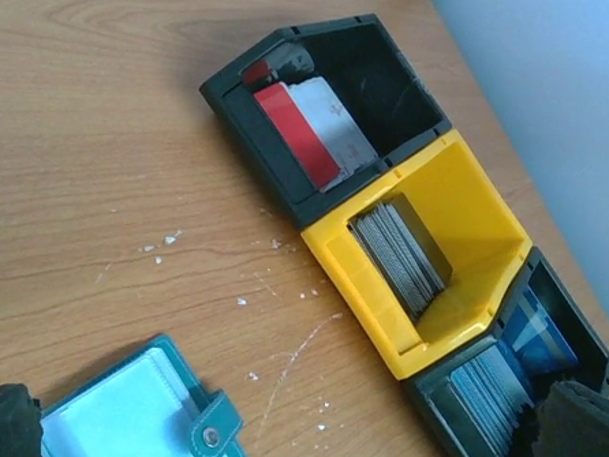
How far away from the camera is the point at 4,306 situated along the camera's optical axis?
24.6 centimetres

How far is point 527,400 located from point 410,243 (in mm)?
162

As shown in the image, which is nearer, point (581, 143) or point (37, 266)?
point (37, 266)

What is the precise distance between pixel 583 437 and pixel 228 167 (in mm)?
322

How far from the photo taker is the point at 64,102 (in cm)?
31.5

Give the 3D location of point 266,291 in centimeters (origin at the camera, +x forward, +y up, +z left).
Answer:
(35.4, -4.1, 2.5)

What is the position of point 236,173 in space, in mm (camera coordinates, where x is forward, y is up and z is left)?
(384, 39, 49)

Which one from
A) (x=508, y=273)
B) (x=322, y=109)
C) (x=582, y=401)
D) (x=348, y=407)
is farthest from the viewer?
(x=322, y=109)

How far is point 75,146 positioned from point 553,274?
15.09 inches

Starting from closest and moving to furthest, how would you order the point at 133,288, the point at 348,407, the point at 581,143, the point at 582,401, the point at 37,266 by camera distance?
1. the point at 582,401
2. the point at 37,266
3. the point at 133,288
4. the point at 348,407
5. the point at 581,143

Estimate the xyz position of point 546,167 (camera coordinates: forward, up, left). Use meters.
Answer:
(0.757, 0.086, -0.337)

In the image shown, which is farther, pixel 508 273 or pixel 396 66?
pixel 396 66

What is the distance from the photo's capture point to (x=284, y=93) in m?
0.41

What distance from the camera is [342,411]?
35.2 cm

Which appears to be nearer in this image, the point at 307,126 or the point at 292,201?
the point at 292,201

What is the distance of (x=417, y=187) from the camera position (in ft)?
1.58

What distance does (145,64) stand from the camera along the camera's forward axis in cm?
37.2

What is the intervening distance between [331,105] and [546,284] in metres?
0.24

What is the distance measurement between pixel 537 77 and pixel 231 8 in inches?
18.95

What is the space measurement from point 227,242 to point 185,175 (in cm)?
5.3

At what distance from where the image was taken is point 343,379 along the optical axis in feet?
1.19

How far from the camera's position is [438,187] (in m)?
0.48

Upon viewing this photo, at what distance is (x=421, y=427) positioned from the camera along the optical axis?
392 millimetres
